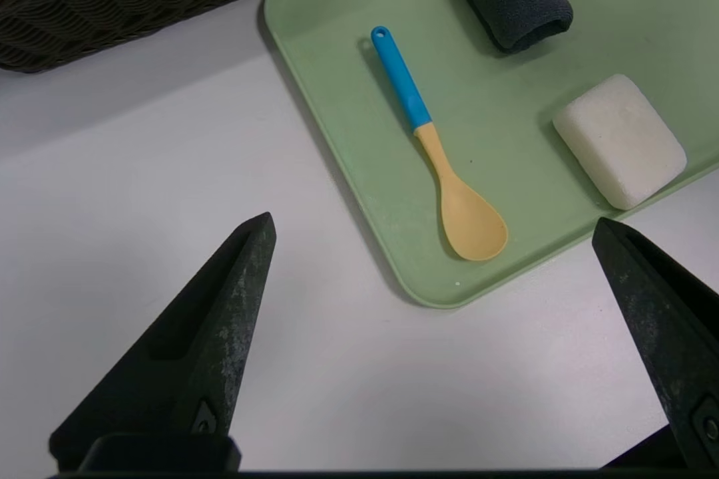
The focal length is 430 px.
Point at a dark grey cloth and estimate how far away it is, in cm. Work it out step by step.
Pixel: (520, 20)
Edges: (484, 26), (569, 26)
Span in the image = 569 − 484 = 85 px
Real span ≈ 6.0 cm
Depth = focal length × real span ÷ span in the image = 430 × 6.0 ÷ 85 = 30.4 cm
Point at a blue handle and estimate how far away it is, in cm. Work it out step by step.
Pixel: (381, 37)
Edges: (377, 26), (422, 124)
Span in the image = √((422 − 377)² + (124 − 26)²) = 108 px
Real span ≈ 7.8 cm
Depth = focal length × real span ÷ span in the image = 430 × 7.8 ÷ 108 = 31.1 cm
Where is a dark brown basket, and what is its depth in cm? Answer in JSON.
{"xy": [35, 34], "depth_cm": 24.8}
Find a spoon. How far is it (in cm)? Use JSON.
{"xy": [473, 223], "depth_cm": 29.6}
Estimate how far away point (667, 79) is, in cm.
33.7
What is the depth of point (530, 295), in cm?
30.0
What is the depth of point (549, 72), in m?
0.328
